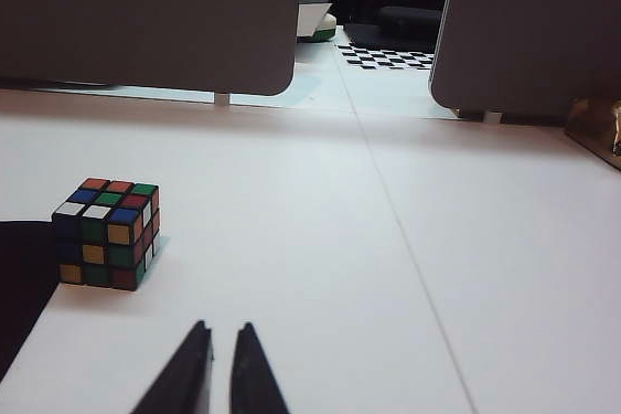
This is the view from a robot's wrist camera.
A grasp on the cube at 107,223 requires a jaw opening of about 2.8 inches.
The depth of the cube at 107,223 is 13.5 inches.
